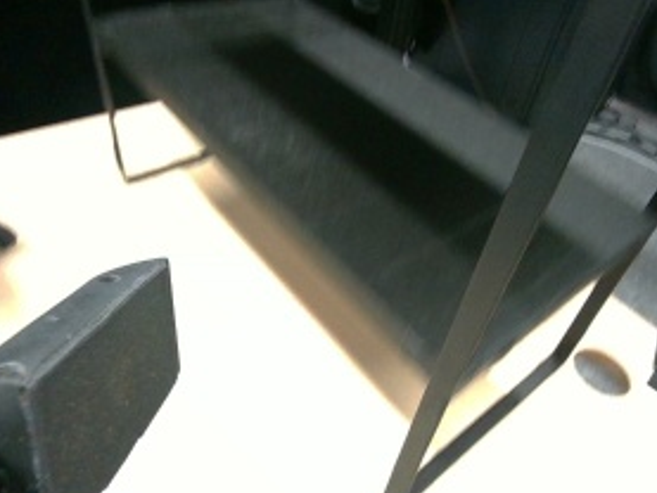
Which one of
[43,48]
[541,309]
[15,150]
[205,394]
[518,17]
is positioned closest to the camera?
[541,309]

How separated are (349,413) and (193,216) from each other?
10.62 inches

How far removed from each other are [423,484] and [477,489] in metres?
0.042

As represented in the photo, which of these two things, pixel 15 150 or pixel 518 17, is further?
pixel 518 17

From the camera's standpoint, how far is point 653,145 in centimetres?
198.5

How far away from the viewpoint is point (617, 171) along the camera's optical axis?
1846 millimetres

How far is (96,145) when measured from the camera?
62.5 centimetres

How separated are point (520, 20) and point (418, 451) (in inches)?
74.07

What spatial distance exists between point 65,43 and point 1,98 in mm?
170

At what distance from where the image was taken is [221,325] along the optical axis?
0.454m

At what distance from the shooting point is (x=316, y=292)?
1.606ft

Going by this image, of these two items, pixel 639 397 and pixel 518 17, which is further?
pixel 518 17

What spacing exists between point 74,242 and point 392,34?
1636mm

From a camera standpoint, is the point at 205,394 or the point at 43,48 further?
the point at 43,48

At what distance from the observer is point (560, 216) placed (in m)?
0.356

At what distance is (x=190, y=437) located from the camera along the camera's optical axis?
38.1 cm

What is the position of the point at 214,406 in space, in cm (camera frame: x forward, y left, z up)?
(39.9, 8.5, -12.1)

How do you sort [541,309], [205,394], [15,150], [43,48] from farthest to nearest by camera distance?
1. [43,48]
2. [15,150]
3. [205,394]
4. [541,309]

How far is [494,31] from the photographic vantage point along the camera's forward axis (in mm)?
1884

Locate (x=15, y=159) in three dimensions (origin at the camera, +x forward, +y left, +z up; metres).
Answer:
(0.593, 0.343, 0.095)

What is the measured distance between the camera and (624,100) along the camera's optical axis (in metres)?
2.111

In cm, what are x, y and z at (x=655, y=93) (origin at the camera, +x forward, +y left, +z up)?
(199.4, -133.9, 62.7)

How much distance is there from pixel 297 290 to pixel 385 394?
0.131m
